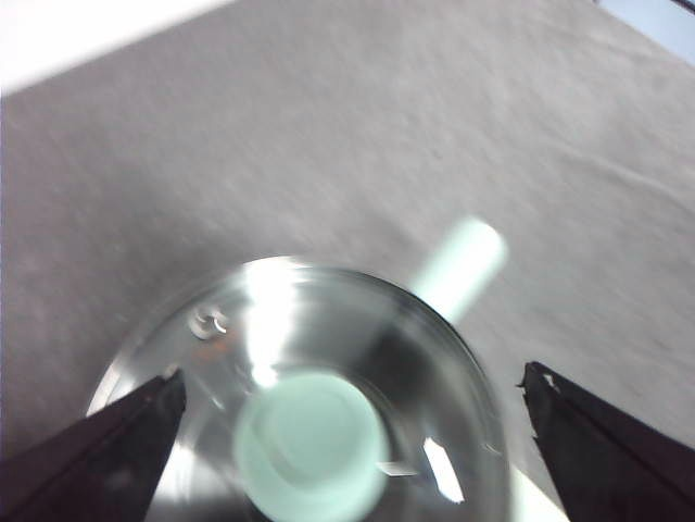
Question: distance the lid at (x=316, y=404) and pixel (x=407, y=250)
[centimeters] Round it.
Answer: 26 cm

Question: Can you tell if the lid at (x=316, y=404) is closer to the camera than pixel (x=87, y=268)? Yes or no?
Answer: Yes

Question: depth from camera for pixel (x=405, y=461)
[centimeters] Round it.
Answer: 24 cm

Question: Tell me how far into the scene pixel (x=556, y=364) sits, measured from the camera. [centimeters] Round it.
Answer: 38 cm

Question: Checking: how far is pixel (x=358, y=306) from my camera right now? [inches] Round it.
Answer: 9 in

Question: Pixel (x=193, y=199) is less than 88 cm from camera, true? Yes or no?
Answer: Yes

